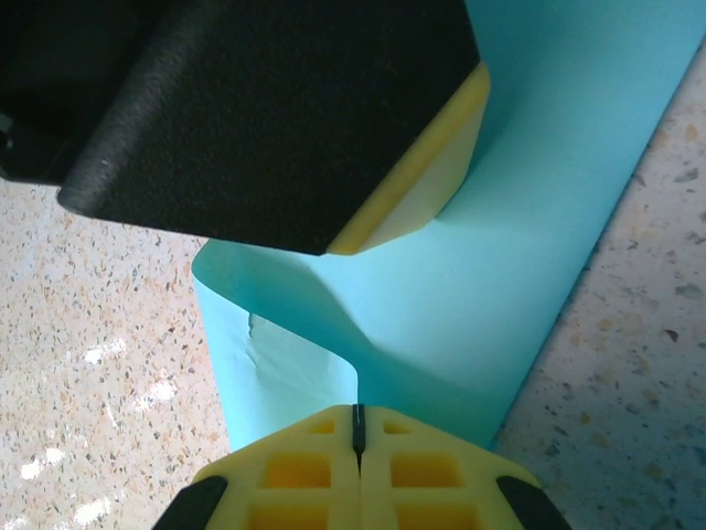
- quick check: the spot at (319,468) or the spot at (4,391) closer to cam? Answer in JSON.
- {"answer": "spot at (319,468)"}
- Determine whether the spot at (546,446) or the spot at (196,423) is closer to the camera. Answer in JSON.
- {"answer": "spot at (546,446)"}
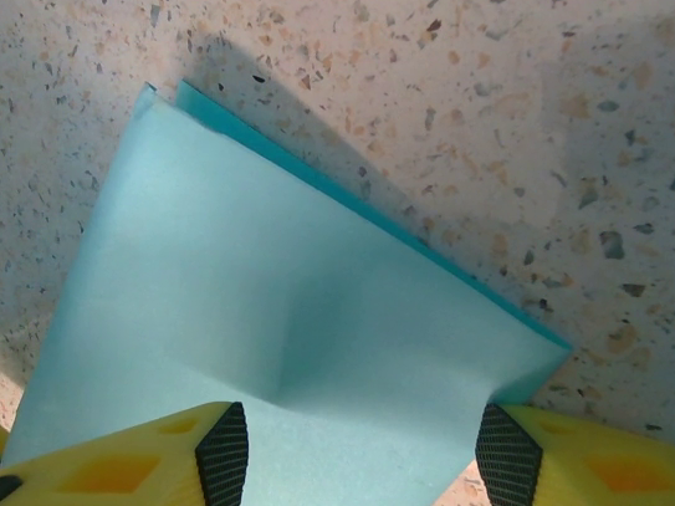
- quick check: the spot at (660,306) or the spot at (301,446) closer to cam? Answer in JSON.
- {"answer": "spot at (660,306)"}
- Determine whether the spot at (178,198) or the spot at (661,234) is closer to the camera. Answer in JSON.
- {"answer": "spot at (661,234)"}
